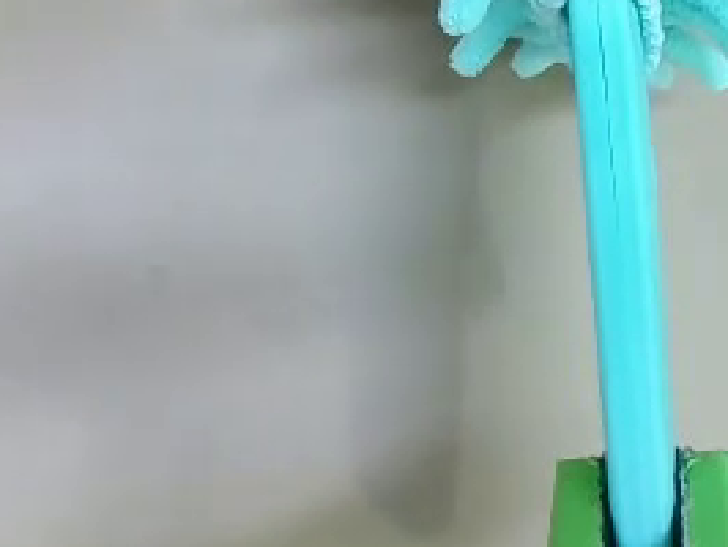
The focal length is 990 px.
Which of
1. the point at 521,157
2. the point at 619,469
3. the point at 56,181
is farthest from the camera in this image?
the point at 521,157

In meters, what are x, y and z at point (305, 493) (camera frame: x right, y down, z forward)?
(-0.013, 0.045, 0.201)

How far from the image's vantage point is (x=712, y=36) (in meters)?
0.147

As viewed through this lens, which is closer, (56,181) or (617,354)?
(617,354)

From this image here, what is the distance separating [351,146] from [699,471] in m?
0.106

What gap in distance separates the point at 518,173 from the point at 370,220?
0.035 meters

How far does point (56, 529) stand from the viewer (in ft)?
0.624

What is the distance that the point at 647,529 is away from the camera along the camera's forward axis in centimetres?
12.6

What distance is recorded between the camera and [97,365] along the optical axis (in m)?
0.193

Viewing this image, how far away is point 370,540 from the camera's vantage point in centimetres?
20.4

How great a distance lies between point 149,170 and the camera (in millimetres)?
197

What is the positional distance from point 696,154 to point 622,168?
103 millimetres

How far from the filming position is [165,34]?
0.198 metres

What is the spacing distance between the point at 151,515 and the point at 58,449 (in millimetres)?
23

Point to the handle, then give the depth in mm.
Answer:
(622,266), 130 mm

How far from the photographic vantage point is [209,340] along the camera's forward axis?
0.651 feet

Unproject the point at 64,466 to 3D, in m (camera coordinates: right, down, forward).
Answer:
(-0.061, 0.038, 0.191)

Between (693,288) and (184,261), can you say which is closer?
(184,261)
